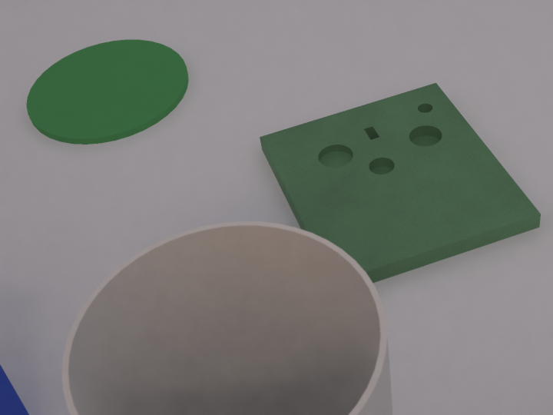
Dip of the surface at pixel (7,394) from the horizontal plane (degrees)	90
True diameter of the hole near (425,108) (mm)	8
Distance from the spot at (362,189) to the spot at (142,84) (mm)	164
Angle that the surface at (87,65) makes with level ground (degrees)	0
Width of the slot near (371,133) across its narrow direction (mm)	5
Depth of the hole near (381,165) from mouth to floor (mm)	6
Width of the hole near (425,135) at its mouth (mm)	16
